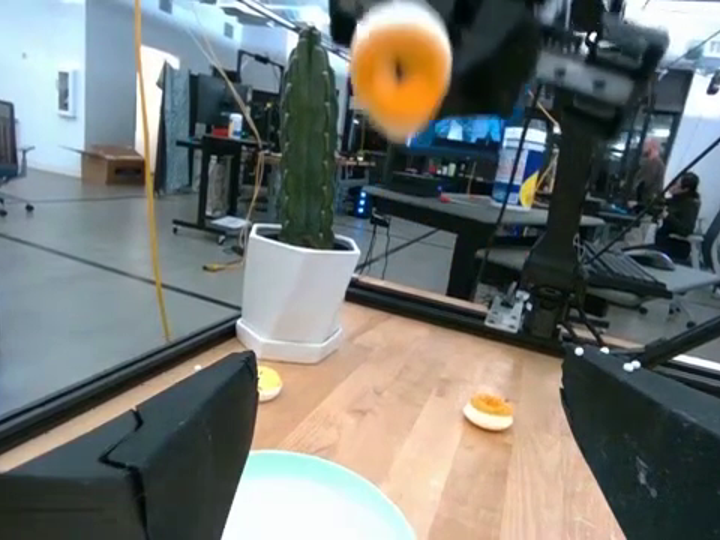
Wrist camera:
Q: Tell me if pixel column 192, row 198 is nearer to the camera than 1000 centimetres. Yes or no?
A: Yes.
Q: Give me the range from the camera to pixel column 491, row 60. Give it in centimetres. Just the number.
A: 23.8
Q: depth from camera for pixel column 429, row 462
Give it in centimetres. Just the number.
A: 42.2
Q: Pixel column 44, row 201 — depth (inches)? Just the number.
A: 195.1
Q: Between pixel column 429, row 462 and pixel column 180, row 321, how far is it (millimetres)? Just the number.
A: 2430
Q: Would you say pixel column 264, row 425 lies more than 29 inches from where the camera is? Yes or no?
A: No.
